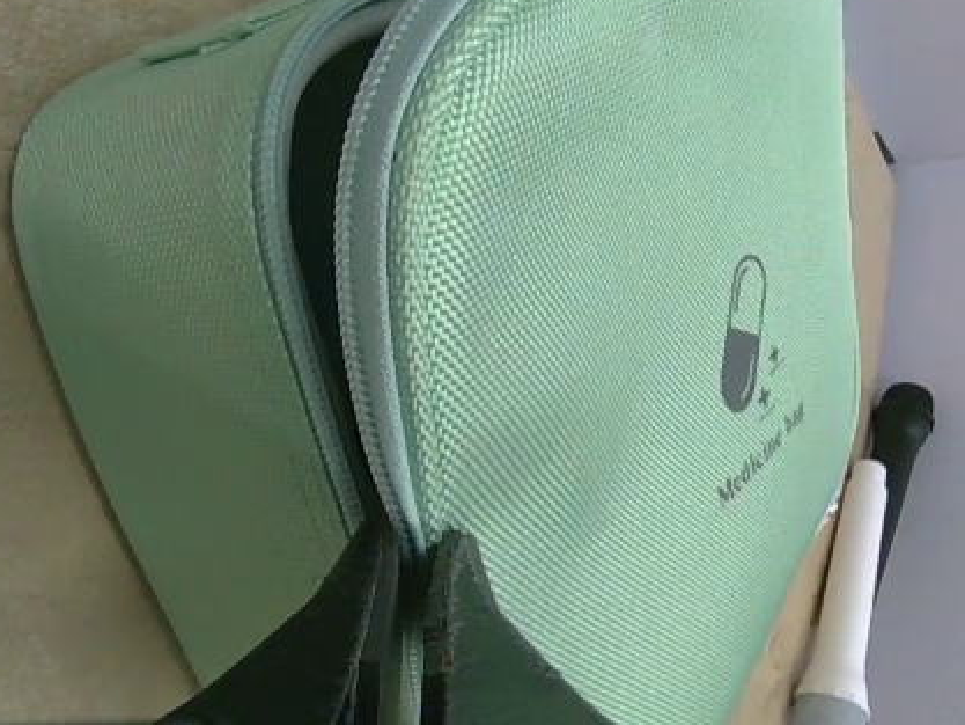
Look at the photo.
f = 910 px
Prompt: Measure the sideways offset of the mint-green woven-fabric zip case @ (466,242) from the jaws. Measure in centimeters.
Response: right by 0.8 centimetres

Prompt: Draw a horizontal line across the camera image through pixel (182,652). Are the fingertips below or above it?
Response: above

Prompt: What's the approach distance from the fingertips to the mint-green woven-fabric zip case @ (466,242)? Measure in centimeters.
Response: approx. 2.5 centimetres

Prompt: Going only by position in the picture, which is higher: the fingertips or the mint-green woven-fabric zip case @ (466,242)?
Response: the mint-green woven-fabric zip case @ (466,242)

